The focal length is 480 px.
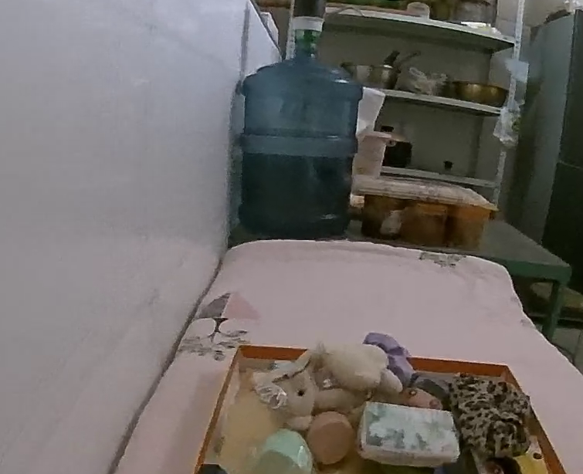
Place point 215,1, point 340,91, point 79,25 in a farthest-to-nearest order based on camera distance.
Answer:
point 340,91, point 215,1, point 79,25

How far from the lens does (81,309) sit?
33.9cm

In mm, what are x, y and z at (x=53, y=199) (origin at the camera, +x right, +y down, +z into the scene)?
(-161, -33, 295)

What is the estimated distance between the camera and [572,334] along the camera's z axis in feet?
6.11

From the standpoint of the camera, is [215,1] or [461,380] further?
[215,1]

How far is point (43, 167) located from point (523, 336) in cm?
63.4

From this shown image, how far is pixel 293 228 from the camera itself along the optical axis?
1.07 m

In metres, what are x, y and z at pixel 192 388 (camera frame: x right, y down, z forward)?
(-0.104, 0.153, 0.466)

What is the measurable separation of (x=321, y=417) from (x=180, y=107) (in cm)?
42.7

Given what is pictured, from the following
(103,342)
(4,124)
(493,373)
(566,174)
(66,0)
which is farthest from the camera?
(566,174)

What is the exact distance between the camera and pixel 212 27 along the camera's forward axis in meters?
0.71

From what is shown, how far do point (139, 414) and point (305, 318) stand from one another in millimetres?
270

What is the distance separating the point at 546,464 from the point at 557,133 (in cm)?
185.1

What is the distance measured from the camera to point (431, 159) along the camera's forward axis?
89.43 inches

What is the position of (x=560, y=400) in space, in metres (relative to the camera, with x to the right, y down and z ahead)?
(0.314, 0.177, 0.464)

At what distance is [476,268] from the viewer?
0.87 m

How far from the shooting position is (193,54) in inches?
24.43

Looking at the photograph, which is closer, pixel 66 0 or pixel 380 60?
pixel 66 0

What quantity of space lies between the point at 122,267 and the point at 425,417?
0.30 m

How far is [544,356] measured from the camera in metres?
0.57

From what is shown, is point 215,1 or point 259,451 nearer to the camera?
point 259,451

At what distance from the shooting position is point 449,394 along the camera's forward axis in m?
0.41

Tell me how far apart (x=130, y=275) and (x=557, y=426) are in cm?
46.9
